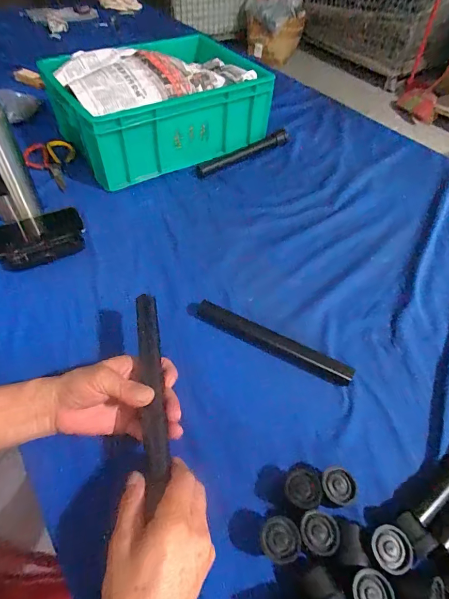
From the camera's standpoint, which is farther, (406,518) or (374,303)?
(374,303)

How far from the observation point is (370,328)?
20.50 inches

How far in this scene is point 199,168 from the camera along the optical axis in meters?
0.735

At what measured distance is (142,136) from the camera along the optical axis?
0.643m

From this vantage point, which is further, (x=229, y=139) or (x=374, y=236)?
(x=229, y=139)

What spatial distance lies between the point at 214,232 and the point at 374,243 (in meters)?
0.280

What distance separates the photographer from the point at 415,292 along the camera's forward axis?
1.819 ft

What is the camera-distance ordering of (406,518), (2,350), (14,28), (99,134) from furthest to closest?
(14,28) → (99,134) → (2,350) → (406,518)

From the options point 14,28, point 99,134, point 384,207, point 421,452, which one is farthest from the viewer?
point 14,28

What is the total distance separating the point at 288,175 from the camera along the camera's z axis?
0.744 m

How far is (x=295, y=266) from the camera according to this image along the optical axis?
586 millimetres

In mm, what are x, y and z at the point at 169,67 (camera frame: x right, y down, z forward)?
(-110, -469, 711)

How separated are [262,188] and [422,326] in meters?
0.385

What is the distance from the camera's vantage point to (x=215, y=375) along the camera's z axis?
483 mm

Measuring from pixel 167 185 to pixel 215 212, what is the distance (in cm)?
11.7

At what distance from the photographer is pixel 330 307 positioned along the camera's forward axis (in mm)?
541

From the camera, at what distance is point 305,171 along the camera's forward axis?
0.752 m

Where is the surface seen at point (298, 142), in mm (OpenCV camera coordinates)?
(166, -352, 794)

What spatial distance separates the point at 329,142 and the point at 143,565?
0.855m

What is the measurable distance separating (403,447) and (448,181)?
0.585 metres

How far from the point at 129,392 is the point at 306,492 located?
7.82 inches

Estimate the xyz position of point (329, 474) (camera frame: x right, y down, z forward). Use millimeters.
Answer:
(107, 176, 370)

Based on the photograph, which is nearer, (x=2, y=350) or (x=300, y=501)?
(x=300, y=501)
